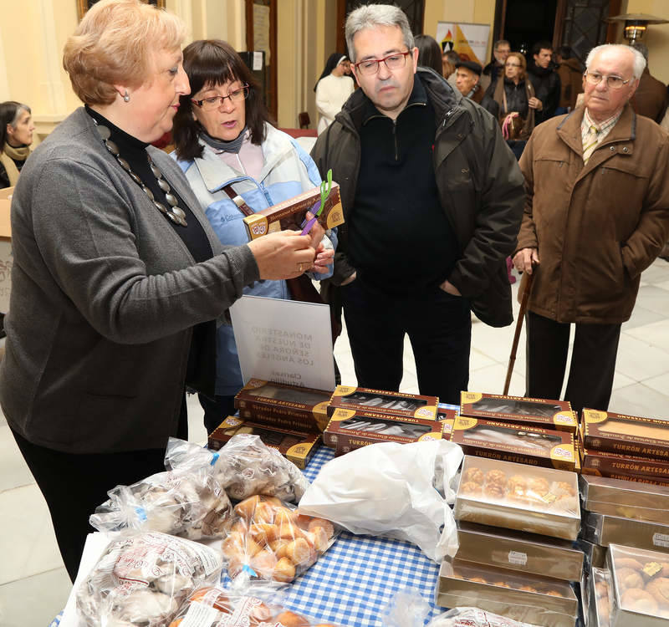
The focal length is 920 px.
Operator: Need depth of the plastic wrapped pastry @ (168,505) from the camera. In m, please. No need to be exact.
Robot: That's 1.55 m.
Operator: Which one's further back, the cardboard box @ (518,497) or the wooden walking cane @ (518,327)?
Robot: It's the wooden walking cane.
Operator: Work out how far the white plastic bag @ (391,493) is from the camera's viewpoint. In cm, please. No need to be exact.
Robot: 160 cm from the camera.
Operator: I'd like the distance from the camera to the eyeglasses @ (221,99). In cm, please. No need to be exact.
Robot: Its depth is about 208 cm.
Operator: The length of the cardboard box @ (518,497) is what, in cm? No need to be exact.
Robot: I'd put the cardboard box @ (518,497) at 20 cm.
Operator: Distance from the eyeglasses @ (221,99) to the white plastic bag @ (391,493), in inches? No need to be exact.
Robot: About 39 in.
